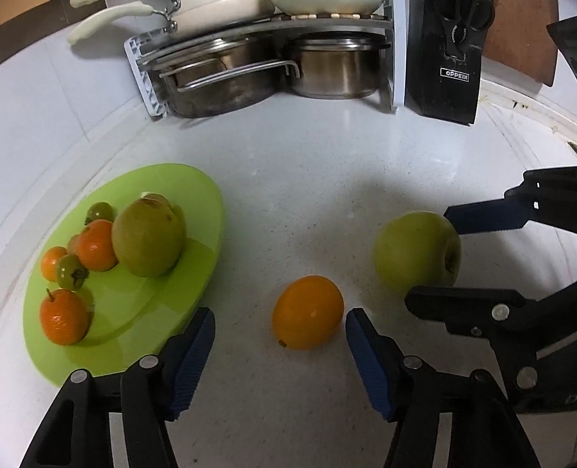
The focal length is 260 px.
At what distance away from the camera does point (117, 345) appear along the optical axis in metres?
0.12

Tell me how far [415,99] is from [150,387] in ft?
1.35

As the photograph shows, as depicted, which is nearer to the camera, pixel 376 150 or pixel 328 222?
pixel 328 222

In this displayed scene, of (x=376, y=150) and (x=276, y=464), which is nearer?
(x=276, y=464)

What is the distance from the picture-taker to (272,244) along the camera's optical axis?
174 mm

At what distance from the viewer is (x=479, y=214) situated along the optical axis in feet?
0.39

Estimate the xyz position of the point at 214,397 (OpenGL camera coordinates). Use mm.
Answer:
(-38, -85, -111)

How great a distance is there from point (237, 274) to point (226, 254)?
0.02 metres

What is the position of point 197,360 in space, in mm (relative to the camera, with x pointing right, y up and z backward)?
(-34, -47, -84)

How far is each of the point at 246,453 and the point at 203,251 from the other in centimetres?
12.0

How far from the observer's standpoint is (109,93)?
296 millimetres

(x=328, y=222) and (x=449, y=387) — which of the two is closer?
(x=449, y=387)

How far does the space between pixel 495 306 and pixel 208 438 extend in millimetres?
141

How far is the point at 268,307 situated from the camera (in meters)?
0.14

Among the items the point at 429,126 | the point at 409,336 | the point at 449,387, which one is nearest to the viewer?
the point at 449,387

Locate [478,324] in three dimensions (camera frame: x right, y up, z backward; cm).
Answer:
(7.0, -3.2, -7.0)

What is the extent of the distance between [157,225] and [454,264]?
0.17m

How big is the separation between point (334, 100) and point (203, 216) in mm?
277

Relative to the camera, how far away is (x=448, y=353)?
11.0 centimetres

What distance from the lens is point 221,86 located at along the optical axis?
31.0 cm

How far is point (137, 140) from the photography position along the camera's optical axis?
0.35 m

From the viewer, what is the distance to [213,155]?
0.27 metres

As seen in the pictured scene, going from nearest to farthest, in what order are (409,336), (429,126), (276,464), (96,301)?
(276,464), (409,336), (96,301), (429,126)
